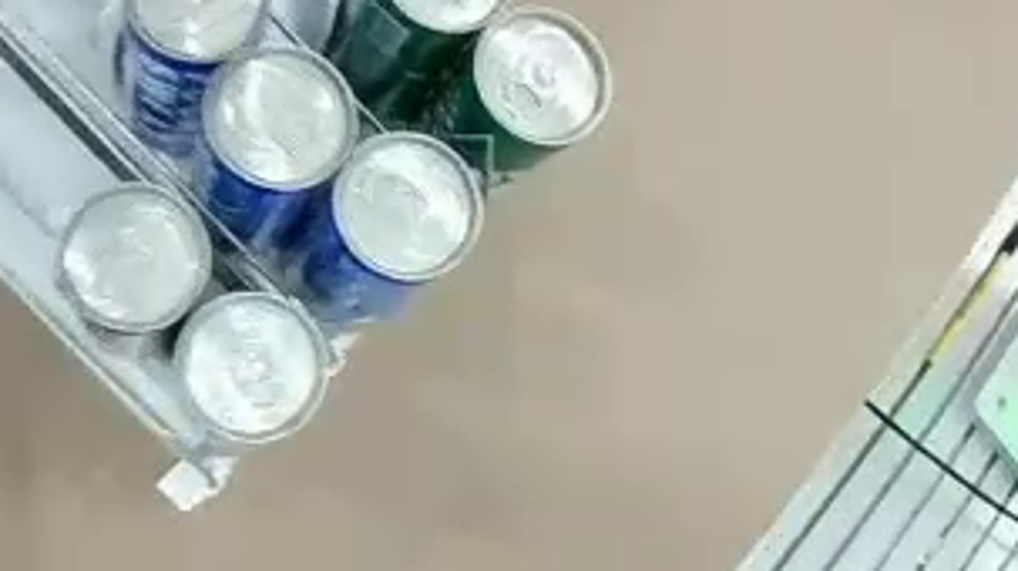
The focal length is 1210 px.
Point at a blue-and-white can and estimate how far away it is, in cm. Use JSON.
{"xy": [280, 122], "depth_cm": 40.5}
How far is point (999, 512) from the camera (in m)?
0.748
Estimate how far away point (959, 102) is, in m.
0.636
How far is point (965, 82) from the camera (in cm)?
63.9
